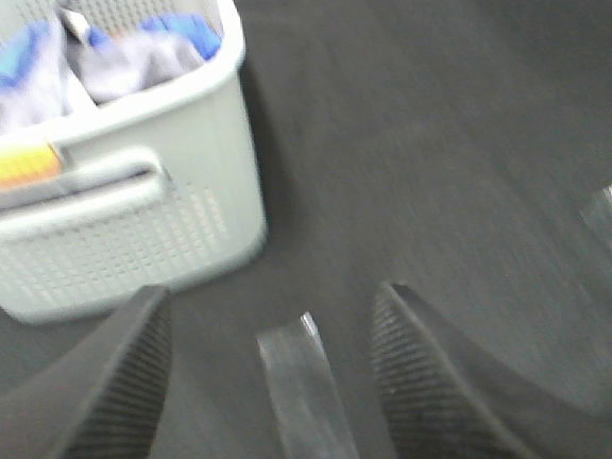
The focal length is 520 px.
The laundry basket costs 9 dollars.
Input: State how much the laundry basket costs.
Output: The laundry basket costs 9 dollars.
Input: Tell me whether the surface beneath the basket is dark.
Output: Yes, the surface beneath the basket is dark.
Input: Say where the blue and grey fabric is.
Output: The blue and grey fabric is in the pale basket.
Input: distance from camera to the spot at (133, 58) (cm)? Round it. Return JSON.
Output: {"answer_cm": 49}
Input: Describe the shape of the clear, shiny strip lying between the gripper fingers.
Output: Long, narrow and flat
